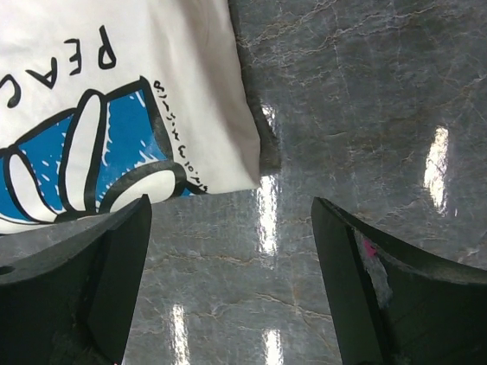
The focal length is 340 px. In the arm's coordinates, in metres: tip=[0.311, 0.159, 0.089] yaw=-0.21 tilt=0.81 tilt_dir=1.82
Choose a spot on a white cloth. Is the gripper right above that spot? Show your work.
White cloth: at (103, 97)
Where the gripper would land: (282, 173)
Offset right in the image ~ -0.105 m
Offset up in the image ~ 0.049 m
Image right, in the arm's axes = (cos(yaw), sin(yaw)) = (cos(-0.21), sin(-0.21)) = (0.978, -0.208)
Image up, in the arm's axes = (-sin(yaw), cos(yaw)) = (0.208, 0.978)
Move = offset right * image right + offset up * image up = -0.105 * (0.978, -0.208) + 0.049 * (0.208, 0.978) = (-0.092, 0.070) m
Target = tip + move = (0.311, 0.159) + (-0.092, 0.070) = (0.219, 0.229) m
Length of the move = sqrt((-0.092)**2 + 0.070**2) = 0.116 m
Lined up (within 0.02 m)? 0.116 >= 0.02, so no
